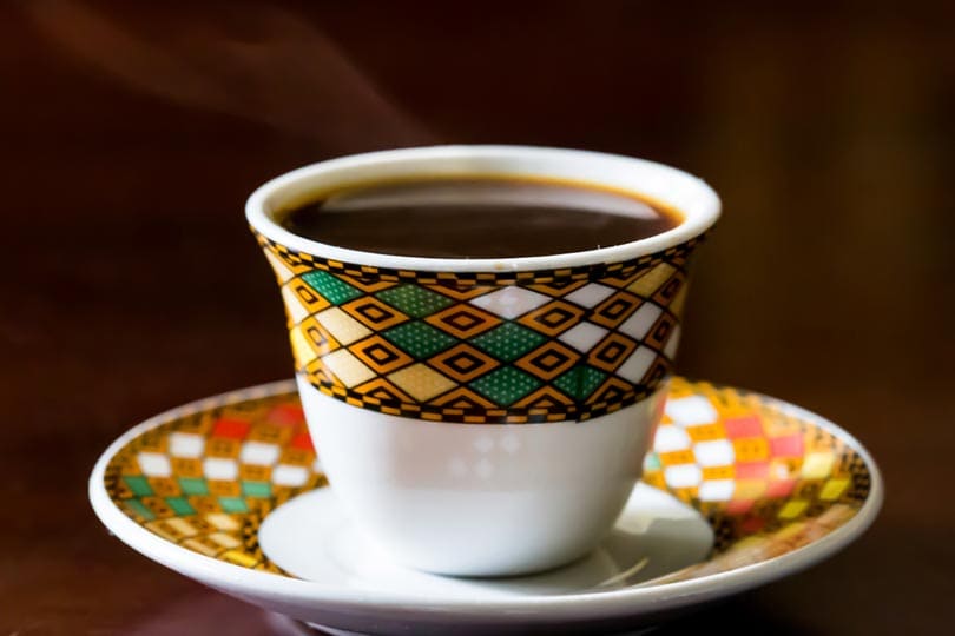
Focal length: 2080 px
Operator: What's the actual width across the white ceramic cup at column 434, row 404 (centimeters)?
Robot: 6.4
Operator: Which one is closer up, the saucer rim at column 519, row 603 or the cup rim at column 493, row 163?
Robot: saucer rim
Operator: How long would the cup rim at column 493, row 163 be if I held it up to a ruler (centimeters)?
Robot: 7.2
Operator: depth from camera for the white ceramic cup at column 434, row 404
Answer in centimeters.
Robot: 28.0
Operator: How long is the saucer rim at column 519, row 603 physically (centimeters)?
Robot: 9.4
